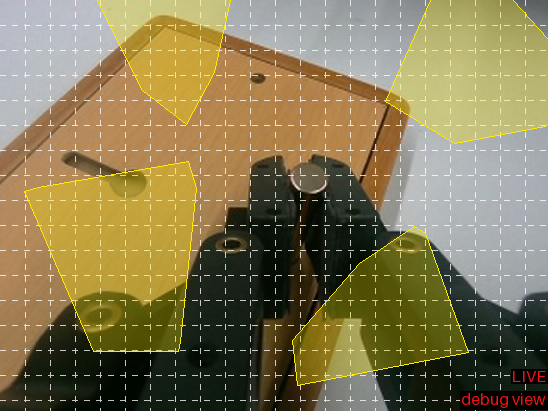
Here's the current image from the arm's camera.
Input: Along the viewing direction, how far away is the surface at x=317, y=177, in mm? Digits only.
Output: 94
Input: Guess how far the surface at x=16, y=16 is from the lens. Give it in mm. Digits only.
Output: 194
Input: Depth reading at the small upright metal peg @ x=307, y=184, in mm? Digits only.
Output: 93
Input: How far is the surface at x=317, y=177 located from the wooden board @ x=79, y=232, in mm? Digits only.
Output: 73
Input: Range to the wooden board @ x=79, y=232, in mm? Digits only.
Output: 111
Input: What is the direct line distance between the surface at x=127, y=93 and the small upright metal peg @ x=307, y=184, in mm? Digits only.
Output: 90
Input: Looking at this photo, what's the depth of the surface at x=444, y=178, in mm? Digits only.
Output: 161
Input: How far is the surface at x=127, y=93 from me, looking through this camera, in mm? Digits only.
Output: 143
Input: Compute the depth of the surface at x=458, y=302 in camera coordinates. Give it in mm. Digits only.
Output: 59
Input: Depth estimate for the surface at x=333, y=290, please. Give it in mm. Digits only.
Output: 86
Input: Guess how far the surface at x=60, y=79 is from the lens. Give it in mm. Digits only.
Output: 172
